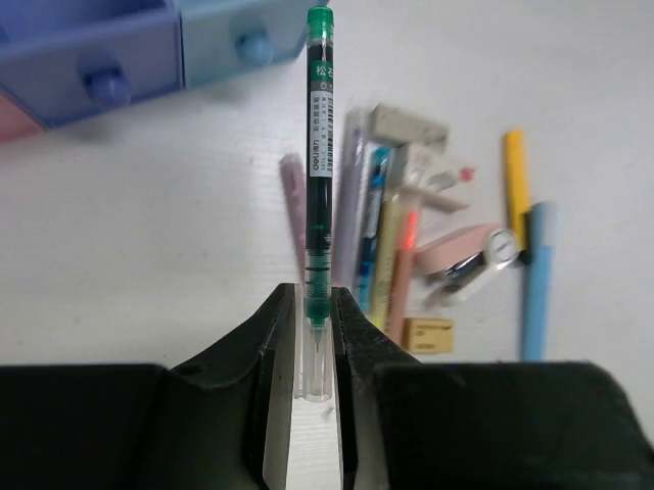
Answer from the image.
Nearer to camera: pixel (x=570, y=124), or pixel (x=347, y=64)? Pixel (x=347, y=64) is nearer the lens.
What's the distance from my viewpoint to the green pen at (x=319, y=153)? 12.9 cm from the camera.
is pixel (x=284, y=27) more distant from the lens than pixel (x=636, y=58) Nope.
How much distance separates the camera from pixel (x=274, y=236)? Estimated at 24.2 cm.
